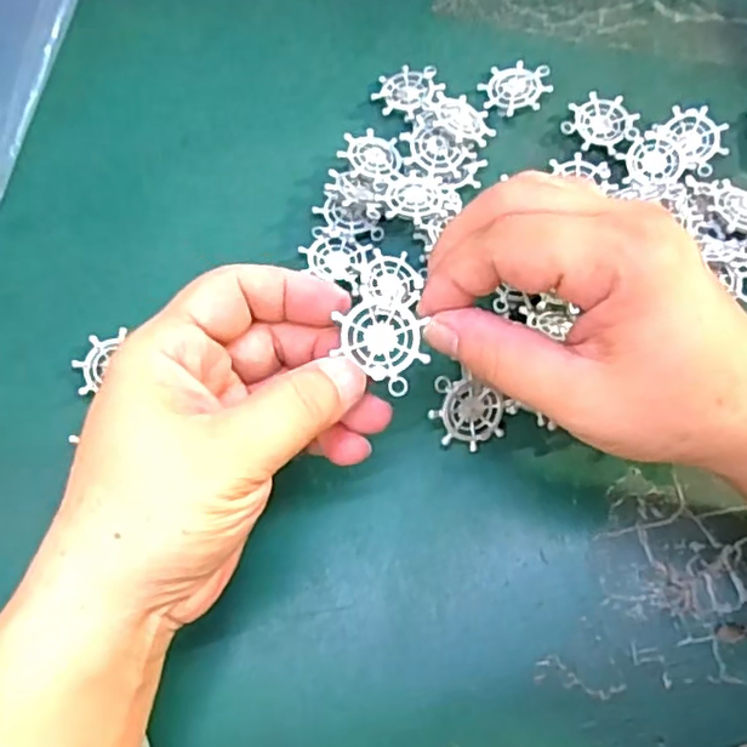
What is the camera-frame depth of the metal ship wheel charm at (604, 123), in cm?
34.0
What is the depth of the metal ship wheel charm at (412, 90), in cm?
34.9
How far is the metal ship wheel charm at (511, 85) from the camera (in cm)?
35.0
